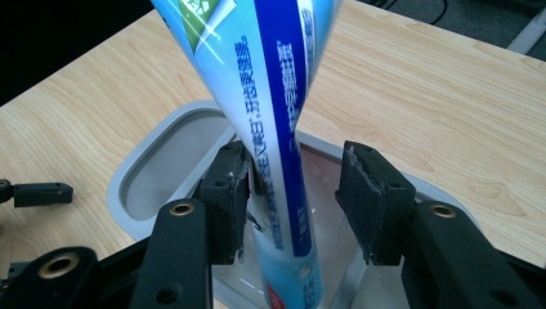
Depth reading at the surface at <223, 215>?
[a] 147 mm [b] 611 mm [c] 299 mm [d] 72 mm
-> d
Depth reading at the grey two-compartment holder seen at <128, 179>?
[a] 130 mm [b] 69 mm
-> a
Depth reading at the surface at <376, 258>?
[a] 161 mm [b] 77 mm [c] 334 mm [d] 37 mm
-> b
